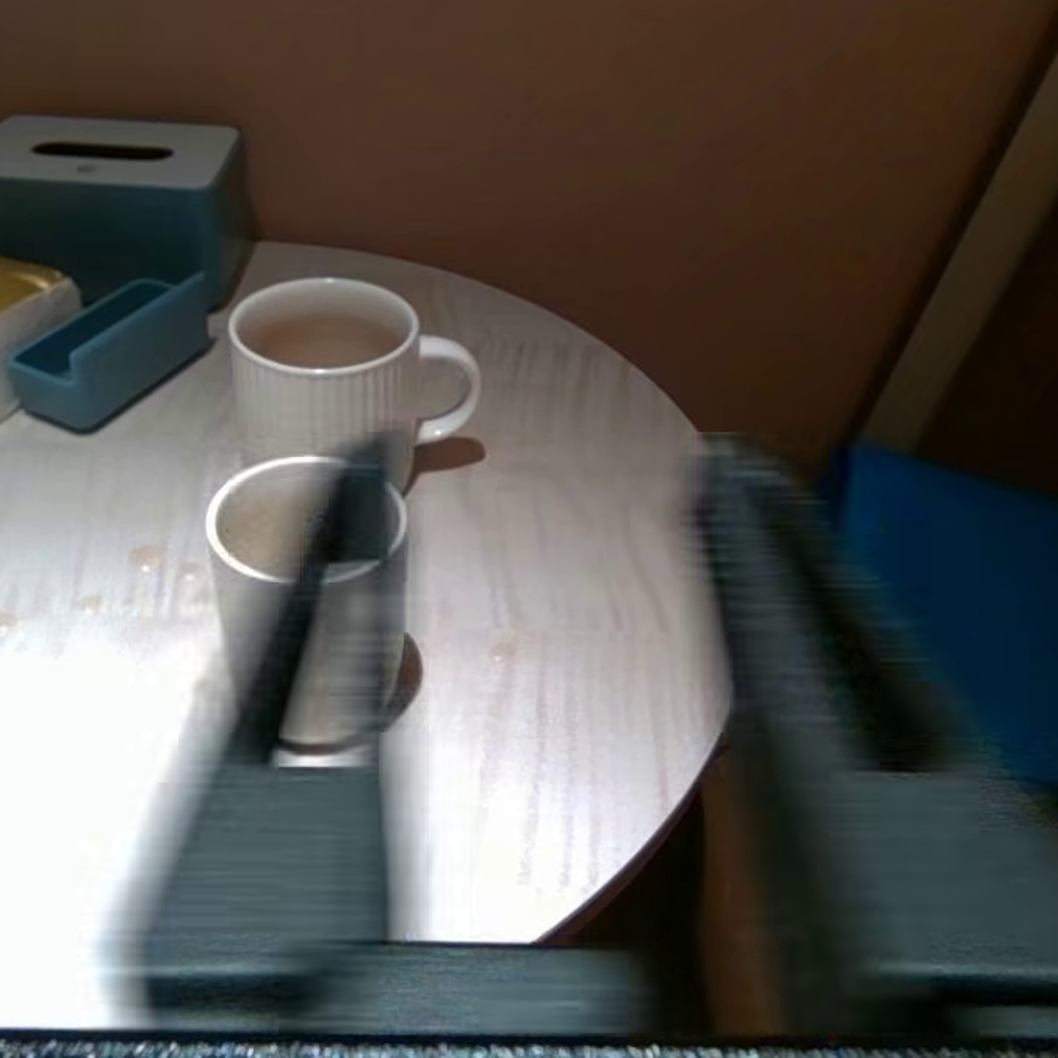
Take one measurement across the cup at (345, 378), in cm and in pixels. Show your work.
Physical span ≈ 13.2 cm
Opposite edges: (232, 360), (478, 400)
Apparent span = √((478 − 232)² + (400 − 360)²) = 249 px
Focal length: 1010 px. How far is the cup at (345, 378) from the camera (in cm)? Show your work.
Distance from the camera = focal length × physical span / apparent span = 1010 × 13.2 / 249 = 53.5 cm
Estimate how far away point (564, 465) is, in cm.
57.5
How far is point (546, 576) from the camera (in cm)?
50.0
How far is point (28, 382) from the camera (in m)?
0.566
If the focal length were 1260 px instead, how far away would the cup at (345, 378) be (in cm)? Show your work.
Distance from the camera = focal length × physical span / apparent span = 1260 × 13.2 / 249 = 66.8 cm
